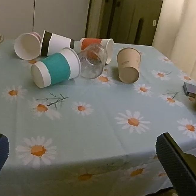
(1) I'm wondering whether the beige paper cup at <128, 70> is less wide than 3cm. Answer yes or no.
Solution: no
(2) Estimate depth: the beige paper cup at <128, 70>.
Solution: Roughly 44.0cm from the viewpoint.
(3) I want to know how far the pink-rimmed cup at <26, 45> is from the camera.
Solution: Maybe 48.2cm.
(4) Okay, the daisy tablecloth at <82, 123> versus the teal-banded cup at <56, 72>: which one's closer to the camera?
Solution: Pretty sure it's the daisy tablecloth.
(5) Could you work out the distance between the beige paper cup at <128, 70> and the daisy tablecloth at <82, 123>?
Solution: Just about 19.4cm.
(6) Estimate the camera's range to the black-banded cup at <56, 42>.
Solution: It's roughly 50.0cm from the lens.
